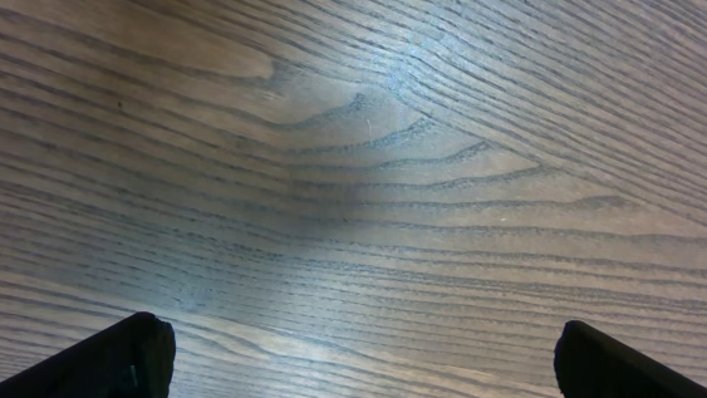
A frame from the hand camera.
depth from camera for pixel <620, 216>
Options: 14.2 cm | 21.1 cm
21.1 cm
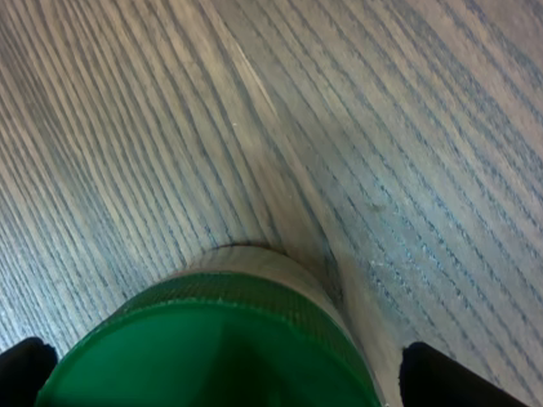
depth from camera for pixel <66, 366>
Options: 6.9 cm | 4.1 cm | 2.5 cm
6.9 cm
